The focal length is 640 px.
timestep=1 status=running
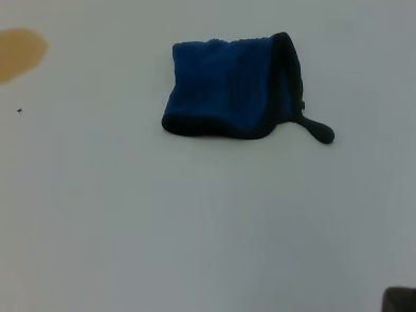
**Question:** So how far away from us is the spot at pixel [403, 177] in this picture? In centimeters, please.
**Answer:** 53.6 cm.

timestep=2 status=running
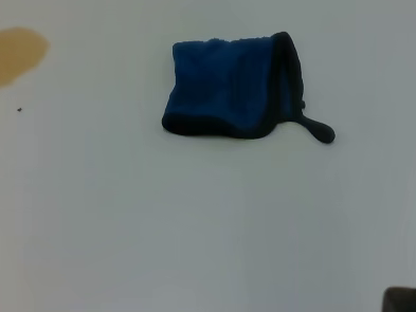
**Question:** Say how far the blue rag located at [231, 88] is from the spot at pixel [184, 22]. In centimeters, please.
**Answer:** 10.7 cm.

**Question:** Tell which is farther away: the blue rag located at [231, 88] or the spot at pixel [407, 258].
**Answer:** The blue rag located at [231, 88].

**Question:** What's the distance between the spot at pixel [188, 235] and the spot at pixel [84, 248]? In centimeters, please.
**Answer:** 8.2 cm.

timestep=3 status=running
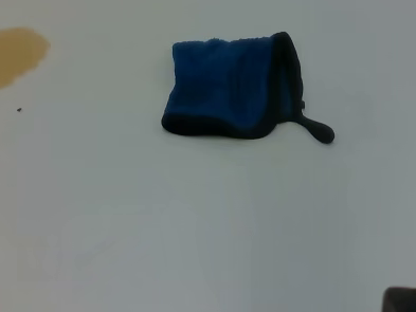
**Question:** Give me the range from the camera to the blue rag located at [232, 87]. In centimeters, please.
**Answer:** 57.6 cm.

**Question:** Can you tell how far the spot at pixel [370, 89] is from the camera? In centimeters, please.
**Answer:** 58.8 cm.

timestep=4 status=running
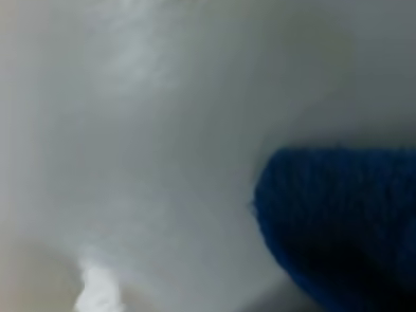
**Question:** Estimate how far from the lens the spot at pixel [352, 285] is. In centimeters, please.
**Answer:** 12.8 cm.

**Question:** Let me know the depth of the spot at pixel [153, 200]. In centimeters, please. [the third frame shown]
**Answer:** 53.1 cm.

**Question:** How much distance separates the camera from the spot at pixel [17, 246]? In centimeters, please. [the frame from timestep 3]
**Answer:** 51.3 cm.

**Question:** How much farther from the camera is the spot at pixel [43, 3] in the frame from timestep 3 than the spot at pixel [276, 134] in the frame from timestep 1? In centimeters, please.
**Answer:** 9.6 cm.

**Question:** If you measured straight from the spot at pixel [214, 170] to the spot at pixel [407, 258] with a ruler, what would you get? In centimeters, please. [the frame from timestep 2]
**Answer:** 16.9 cm.

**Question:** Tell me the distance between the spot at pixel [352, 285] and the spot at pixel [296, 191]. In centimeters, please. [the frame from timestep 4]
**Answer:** 2.2 cm.

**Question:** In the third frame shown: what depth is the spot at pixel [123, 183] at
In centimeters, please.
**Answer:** 54.1 cm.

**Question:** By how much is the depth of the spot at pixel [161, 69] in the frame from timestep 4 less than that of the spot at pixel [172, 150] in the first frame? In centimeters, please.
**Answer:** 44.3 cm.

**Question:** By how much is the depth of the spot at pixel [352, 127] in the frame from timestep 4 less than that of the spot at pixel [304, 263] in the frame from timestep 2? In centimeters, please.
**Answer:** 37.3 cm.

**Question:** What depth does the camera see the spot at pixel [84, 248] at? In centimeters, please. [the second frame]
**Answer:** 51.0 cm.

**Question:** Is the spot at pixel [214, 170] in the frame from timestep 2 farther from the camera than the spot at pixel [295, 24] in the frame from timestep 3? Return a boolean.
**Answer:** False

